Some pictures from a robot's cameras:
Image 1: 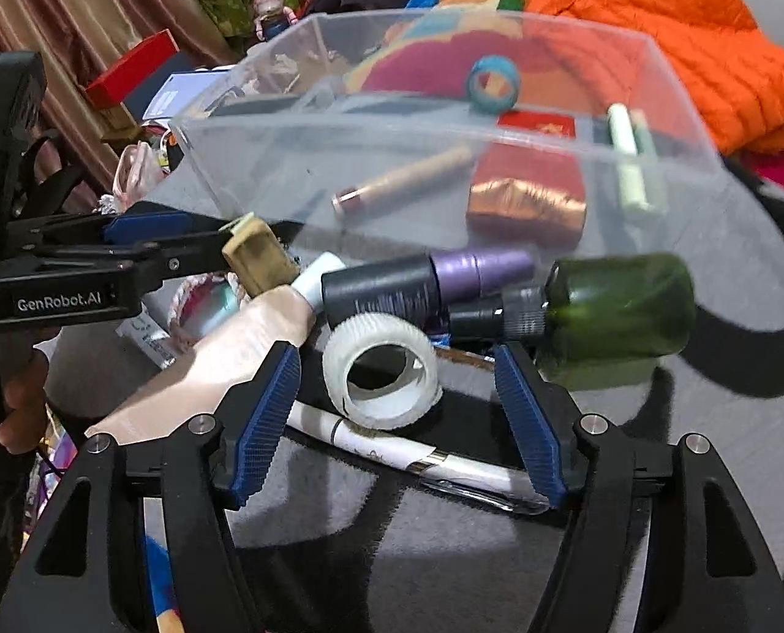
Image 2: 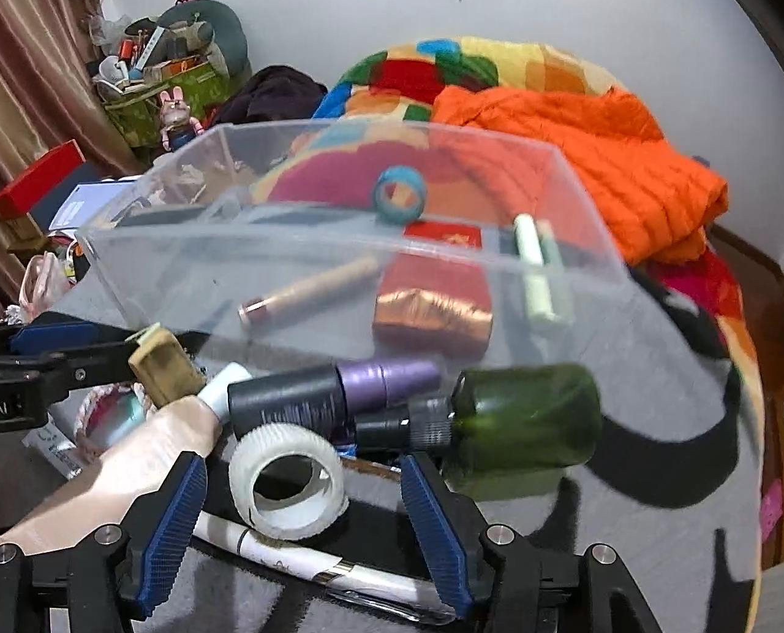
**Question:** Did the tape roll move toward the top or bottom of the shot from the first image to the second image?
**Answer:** Bottom.

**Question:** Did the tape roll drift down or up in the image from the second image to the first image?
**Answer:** Up.

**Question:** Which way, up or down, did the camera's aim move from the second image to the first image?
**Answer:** Down.

